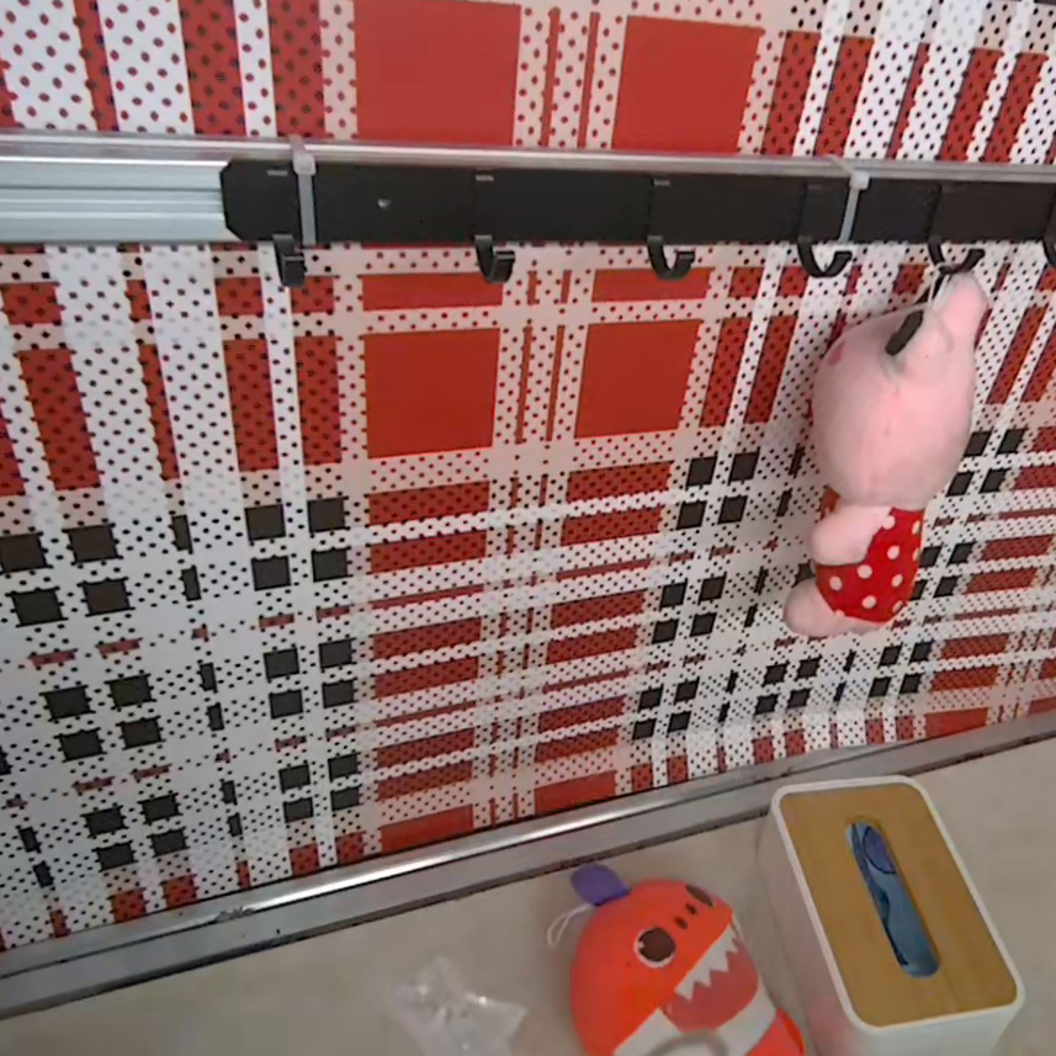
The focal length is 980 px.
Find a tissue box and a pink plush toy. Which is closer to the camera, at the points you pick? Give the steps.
Tissue box: pixel (889, 1024), depth: about 59.3 cm
Pink plush toy: pixel (889, 423), depth: about 51.7 cm
Compare the depths: 51.7 < 59.3
Closer to the camera: pink plush toy
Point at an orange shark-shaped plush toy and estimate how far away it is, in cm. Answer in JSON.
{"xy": [666, 975], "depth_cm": 55.6}
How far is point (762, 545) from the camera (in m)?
0.693
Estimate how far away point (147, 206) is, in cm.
36.9
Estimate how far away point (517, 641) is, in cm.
65.8
